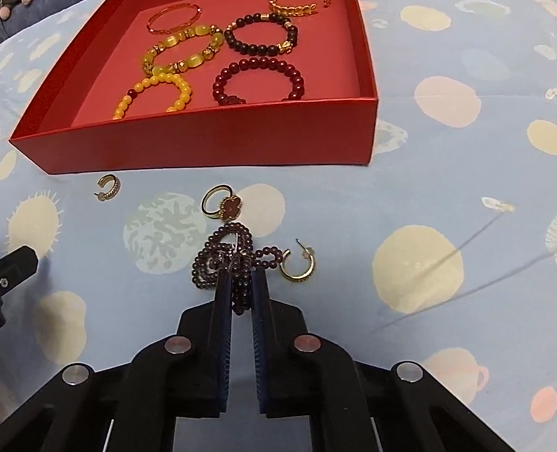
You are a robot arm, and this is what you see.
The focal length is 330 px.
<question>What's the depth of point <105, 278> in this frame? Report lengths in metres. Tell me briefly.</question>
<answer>Measured from the camera, point <105, 278> is 0.171m away.</answer>
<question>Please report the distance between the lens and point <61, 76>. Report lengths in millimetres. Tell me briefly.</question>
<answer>In camera coordinates, point <61, 76> has a depth of 213mm.</answer>
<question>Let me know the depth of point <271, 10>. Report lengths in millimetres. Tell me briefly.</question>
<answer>Point <271, 10> has a depth from the camera of 256mm.</answer>
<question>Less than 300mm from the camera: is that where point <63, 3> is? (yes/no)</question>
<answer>No</answer>
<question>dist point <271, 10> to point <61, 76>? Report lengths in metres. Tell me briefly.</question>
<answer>The distance separating point <271, 10> and point <61, 76> is roughly 0.197m.</answer>
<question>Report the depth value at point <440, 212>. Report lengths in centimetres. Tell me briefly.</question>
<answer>Point <440, 212> is at a depth of 15.7cm.</answer>
